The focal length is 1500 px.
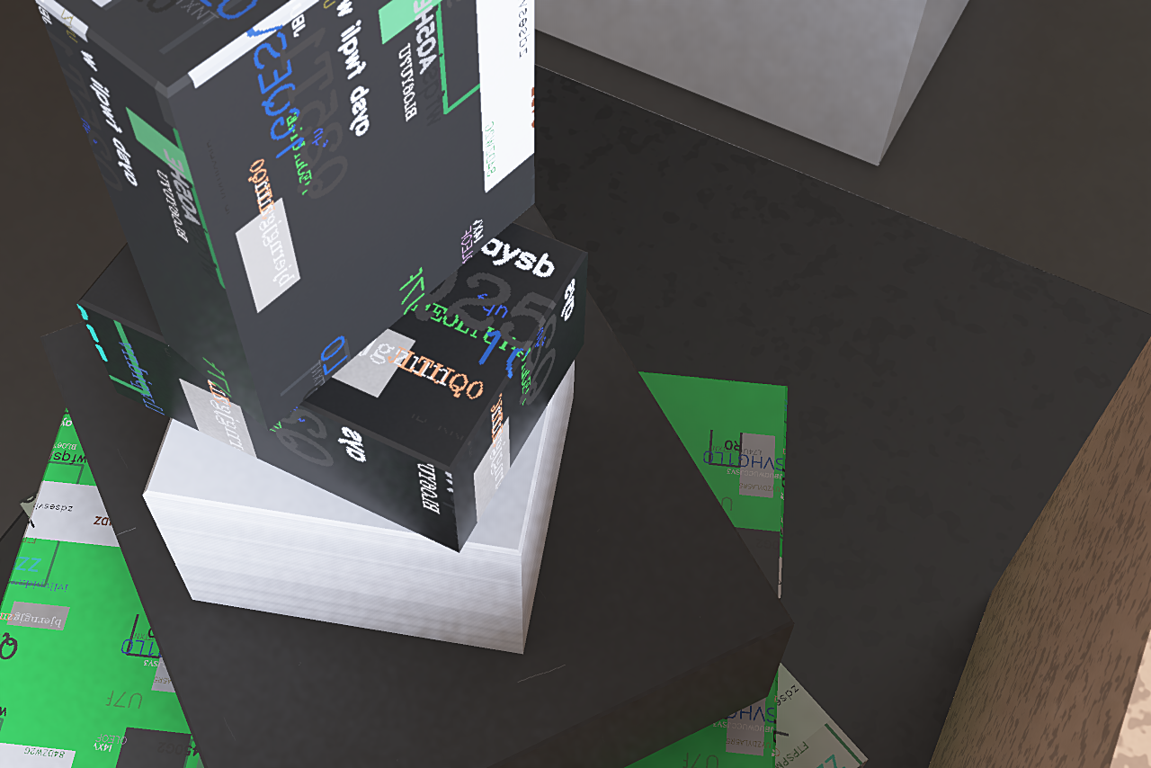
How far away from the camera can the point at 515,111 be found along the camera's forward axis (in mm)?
270

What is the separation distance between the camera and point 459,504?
0.281 meters

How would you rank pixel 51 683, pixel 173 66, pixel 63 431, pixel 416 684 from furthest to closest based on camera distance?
pixel 63 431 → pixel 51 683 → pixel 416 684 → pixel 173 66

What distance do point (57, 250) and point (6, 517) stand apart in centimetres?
32.6

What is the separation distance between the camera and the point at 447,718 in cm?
33.2

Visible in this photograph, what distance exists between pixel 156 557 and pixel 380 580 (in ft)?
0.217

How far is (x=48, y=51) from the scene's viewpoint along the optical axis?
1.794 m

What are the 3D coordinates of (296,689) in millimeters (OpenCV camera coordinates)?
(-62, 68, 335)

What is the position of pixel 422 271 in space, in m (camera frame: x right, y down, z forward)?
(-0.028, -0.021, 0.278)

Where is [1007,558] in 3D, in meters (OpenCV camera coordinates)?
(0.131, 0.053, 0.456)

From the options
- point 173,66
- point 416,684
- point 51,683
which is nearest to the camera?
point 173,66

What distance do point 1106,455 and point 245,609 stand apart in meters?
0.196

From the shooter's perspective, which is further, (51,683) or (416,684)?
(51,683)

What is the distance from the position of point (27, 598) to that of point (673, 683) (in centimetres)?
17.8

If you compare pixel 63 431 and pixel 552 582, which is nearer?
pixel 552 582

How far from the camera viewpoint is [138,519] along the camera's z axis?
35.7cm

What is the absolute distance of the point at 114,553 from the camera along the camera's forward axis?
406mm

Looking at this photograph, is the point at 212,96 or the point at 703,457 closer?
the point at 212,96

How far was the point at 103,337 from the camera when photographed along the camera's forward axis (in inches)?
11.49

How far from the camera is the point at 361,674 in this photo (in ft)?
1.107

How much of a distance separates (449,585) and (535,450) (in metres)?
0.035

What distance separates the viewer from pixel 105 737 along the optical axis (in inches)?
14.91
